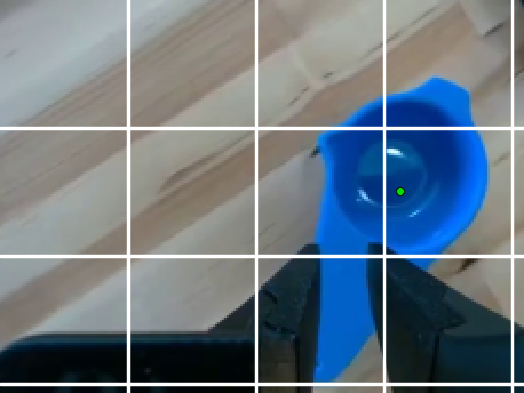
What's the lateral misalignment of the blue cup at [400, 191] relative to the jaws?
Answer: 1.0in to the right
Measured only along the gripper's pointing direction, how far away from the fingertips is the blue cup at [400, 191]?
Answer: 1.7in
